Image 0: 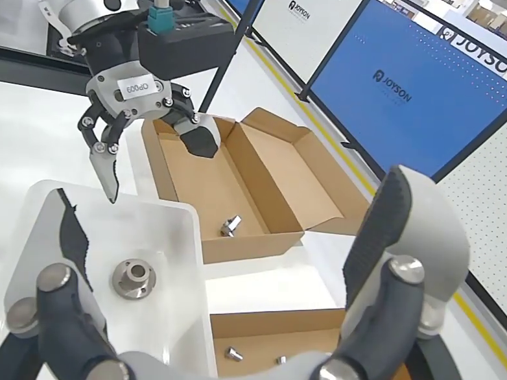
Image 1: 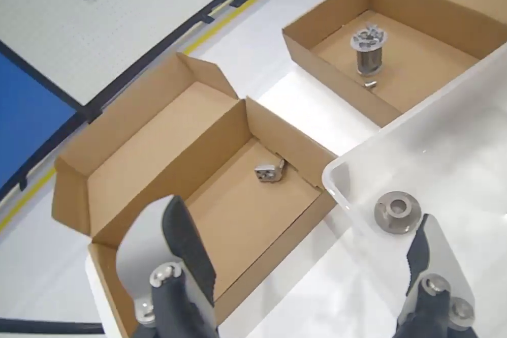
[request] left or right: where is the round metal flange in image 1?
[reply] right
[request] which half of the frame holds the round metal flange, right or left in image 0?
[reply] left
